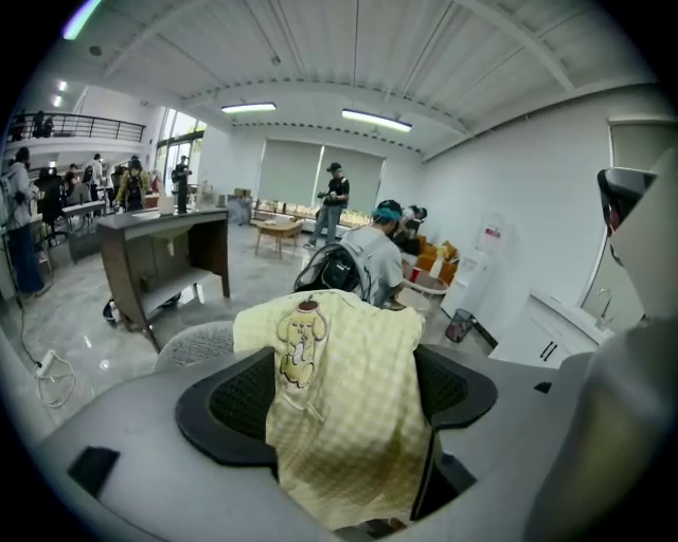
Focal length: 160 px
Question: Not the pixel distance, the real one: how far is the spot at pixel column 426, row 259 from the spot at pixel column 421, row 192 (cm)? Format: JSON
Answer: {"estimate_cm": 265.1}

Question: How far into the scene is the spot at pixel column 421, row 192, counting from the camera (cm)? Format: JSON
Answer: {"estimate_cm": 378.9}

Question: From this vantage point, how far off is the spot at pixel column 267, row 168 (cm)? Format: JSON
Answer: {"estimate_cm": 371.9}

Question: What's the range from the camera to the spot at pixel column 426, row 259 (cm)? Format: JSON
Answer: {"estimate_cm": 218.8}

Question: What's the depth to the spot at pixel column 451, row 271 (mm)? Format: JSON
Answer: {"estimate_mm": 2160}

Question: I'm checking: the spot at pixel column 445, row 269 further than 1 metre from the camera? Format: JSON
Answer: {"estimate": true}

